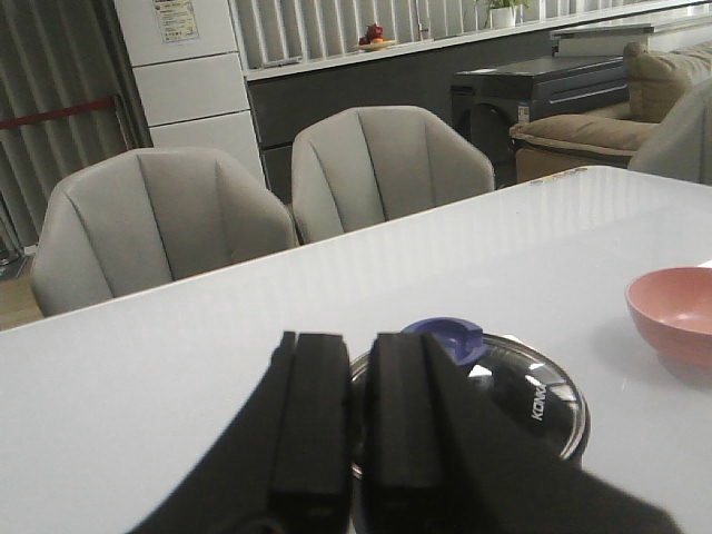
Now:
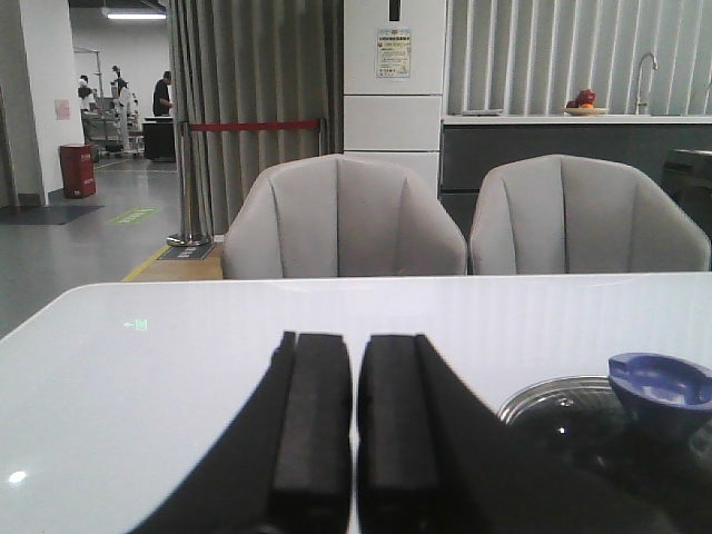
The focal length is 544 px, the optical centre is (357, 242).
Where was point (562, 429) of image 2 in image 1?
hidden
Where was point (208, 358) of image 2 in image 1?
[45, 416]
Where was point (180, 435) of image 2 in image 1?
[34, 509]
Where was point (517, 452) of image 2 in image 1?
on the gripper
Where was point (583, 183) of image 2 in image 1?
[381, 130]
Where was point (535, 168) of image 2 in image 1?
[337, 125]
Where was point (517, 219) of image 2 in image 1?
[332, 177]
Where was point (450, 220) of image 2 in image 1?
[269, 194]
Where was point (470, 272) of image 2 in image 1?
[300, 238]
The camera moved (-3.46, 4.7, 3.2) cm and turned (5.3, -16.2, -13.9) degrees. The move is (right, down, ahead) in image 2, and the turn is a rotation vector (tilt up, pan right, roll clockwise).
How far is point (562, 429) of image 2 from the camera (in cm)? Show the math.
In image 1: hidden, so can't triangulate
Depth by eye ≈ 38.2 cm
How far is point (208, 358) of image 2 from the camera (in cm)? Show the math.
In image 1: (45, 416)
Lens distortion: small
With the camera's turn undone = (45, 416) rotated by (-5.3, 16.2, 13.9) degrees = (185, 392)
Disparity in y = 392 - 358 = 34 px
Pixels from centre = 392 - 242 = 150 px
Depth = (focal length · move down - pixels from centre · move ahead) / disparity = (544 · 4.7 - 150 · 3.2) / 34 = (2556.8 - 480) / 34 = 2076.8 / 34 = 61.1 cm
